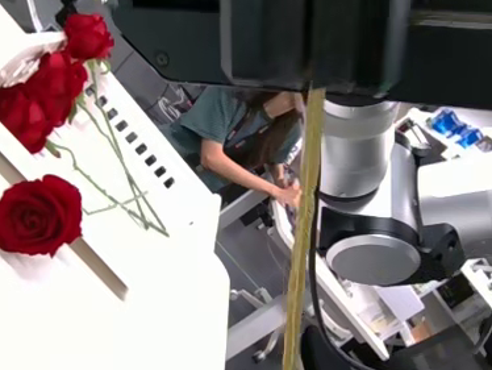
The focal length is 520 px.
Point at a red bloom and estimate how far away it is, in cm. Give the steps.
Pixel: (49, 213)
Opposite edges: (36, 181), (36, 253)
Size in pixels = 253 - 181 = 72 px
True size ~ 7.6 cm
Depth = focal length * true size / size in pixels = 520 * 7.6 / 72 = 54.9 cm
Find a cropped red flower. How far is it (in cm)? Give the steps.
Pixel: (16, 111)
Opposite edges: (8, 129), (37, 103)
Size in pixels = sqrt((37 - 8)**2 + (129 - 103)**2) = 39 px
True size ~ 4.8 cm
Depth = focal length * true size / size in pixels = 520 * 4.8 / 39 = 64.0 cm
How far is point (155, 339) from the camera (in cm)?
68.9
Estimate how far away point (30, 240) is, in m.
0.53
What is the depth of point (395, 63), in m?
0.09
